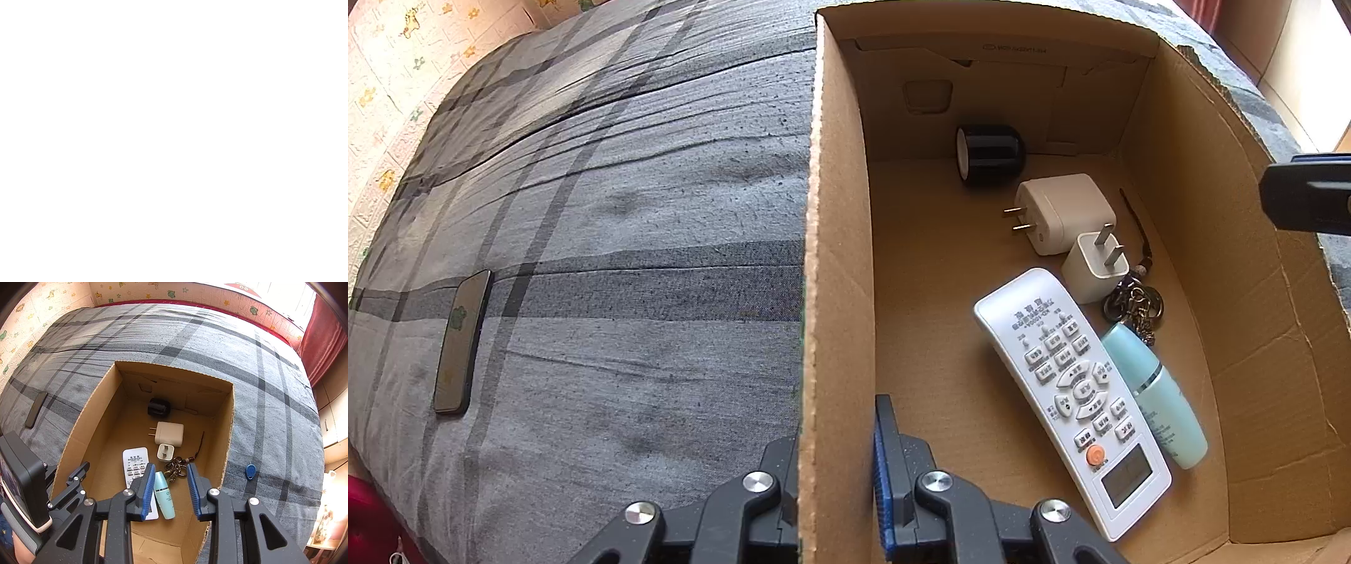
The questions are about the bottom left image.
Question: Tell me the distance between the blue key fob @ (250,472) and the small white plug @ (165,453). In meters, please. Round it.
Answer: 0.18 m

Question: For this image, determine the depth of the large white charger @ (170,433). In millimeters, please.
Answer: 241 mm

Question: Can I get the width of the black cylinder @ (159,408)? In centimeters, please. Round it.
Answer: 5 cm

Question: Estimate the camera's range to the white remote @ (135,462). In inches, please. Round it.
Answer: 9 in

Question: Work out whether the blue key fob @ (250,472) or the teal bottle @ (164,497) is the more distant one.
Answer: the blue key fob

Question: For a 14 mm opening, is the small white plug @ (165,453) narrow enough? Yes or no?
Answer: no

